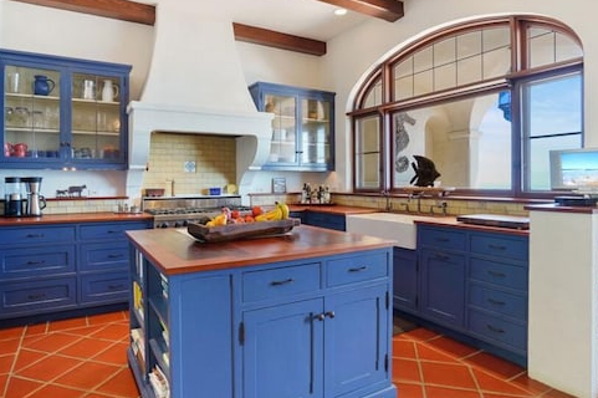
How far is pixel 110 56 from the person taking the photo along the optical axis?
13.3ft

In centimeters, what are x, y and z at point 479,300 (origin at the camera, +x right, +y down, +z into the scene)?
(131, 74, 291)

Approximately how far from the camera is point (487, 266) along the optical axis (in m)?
2.84

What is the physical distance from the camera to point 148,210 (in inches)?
156

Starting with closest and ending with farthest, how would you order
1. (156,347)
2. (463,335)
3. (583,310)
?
(156,347) → (583,310) → (463,335)

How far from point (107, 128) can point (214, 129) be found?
1.11 metres

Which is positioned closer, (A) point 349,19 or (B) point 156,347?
(B) point 156,347

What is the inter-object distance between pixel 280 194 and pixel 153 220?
193 cm

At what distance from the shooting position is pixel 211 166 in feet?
15.4

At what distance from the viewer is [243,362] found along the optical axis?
168 cm

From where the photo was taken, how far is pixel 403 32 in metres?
4.14

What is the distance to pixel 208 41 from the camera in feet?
13.9

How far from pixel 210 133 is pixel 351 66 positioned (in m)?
2.02

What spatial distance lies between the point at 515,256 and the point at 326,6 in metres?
3.17

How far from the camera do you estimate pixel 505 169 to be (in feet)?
11.8

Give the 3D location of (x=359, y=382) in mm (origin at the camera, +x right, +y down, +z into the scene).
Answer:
(314, 962, 2070)

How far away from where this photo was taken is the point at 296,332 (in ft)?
6.00

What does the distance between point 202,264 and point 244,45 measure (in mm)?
4078

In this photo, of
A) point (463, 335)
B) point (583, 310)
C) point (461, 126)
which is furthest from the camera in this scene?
point (461, 126)

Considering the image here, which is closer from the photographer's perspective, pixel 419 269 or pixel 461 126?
pixel 419 269

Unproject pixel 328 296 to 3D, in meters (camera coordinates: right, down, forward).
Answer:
(0.14, 0.48, 1.92)

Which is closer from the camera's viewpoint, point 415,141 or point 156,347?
point 156,347

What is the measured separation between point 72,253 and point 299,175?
3.03 meters
